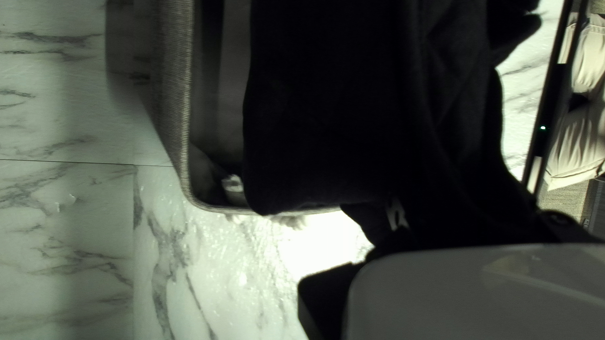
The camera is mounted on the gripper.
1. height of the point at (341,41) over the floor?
Approximately 312 mm
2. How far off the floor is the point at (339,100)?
Approximately 312 mm
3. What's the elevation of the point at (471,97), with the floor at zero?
Approximately 332 mm
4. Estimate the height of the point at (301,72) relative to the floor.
Approximately 303 mm
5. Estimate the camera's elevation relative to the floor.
Approximately 427 mm
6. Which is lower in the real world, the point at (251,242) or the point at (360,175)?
The point at (251,242)
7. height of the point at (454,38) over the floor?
Approximately 330 mm
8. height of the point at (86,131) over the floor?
Approximately 0 mm
